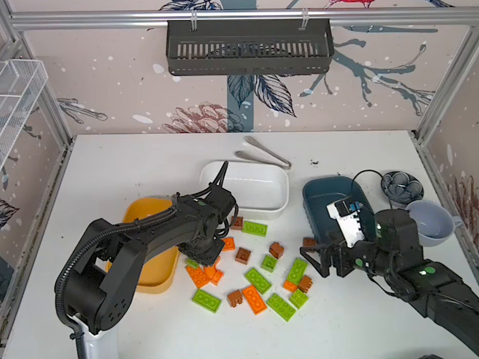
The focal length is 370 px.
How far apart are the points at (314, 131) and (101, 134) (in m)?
0.730
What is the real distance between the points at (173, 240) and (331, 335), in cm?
47.1
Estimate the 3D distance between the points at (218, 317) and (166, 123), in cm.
66.3
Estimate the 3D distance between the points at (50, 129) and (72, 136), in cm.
8.3
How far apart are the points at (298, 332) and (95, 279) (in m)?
0.541
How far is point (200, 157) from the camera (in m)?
1.184
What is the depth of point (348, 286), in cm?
90.5
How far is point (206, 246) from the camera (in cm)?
80.7
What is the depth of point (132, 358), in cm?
81.6
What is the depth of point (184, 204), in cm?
69.7
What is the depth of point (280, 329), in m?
0.849
